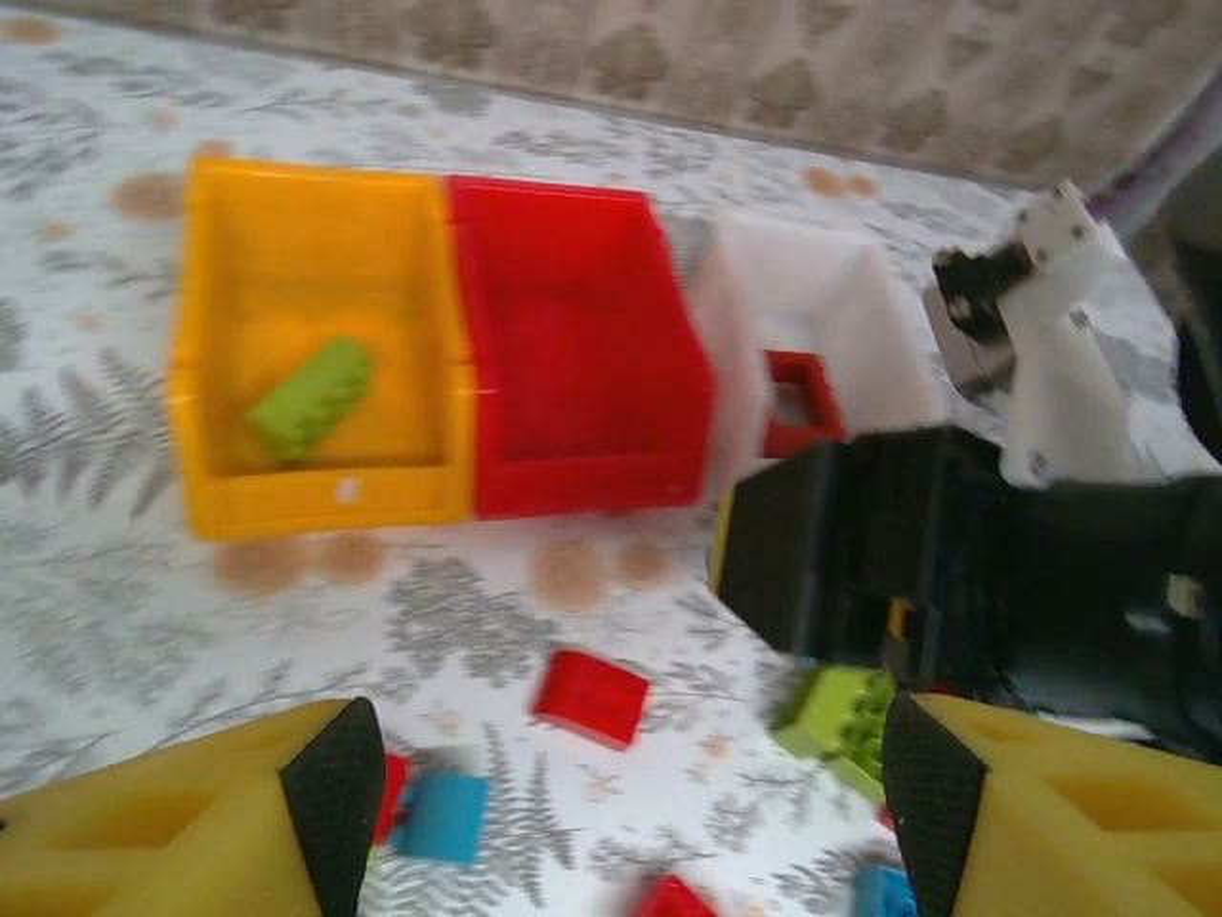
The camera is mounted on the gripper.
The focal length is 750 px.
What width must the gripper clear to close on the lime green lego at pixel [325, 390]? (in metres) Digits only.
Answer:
0.030
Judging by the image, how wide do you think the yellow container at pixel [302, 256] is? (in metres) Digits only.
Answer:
0.120
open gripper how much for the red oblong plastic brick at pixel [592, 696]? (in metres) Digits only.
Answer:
0.034
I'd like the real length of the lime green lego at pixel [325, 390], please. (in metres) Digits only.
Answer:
0.066
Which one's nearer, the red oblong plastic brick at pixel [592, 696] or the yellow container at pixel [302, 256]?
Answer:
red oblong plastic brick
